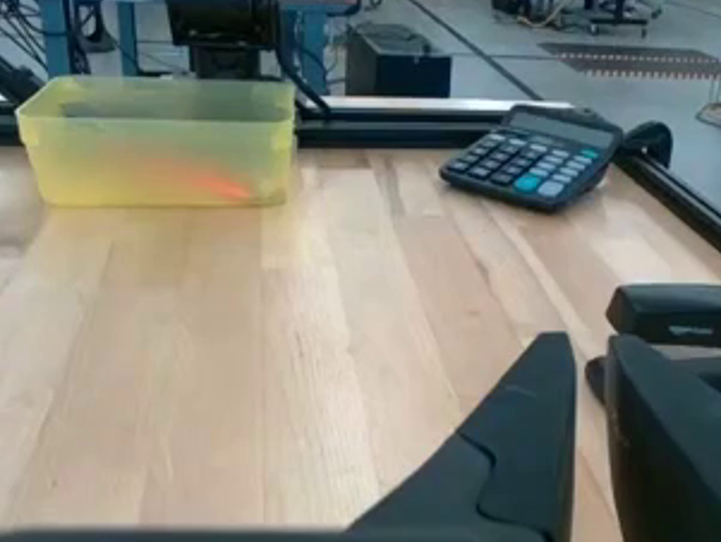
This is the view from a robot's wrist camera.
1. How far off is the surface at (142, 99) from whoever took this picture (inches)? Just the number.
26.1
2. Find the distance between the surface at (188, 372) and the camera. Give it in inches. Just the number.
16.1
3. Estimate depth: the surface at (504, 15). Give it in inches. Just the number.
198.8
4. Compared with the surface at (417, 526), is the surface at (286, 157) farther from the camera?
Yes.
5. Pick the nearer of the surface at (446, 466) and the surface at (56, 92).
surface at (446, 466)
